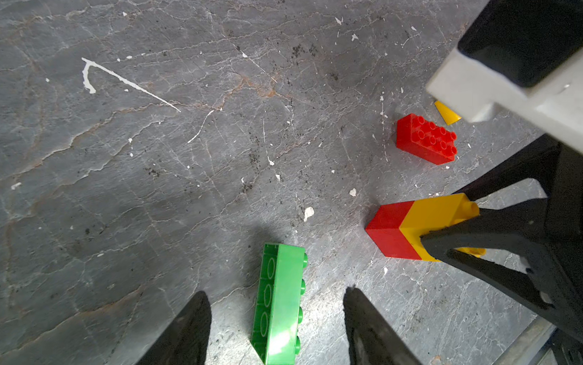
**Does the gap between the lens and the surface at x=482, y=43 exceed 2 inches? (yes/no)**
Yes

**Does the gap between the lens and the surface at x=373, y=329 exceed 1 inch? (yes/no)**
Yes

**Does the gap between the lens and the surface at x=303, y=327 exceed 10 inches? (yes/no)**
No

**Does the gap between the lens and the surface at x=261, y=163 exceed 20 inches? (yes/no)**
No

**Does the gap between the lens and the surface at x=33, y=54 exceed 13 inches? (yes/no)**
No

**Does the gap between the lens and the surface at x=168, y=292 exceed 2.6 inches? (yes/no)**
Yes

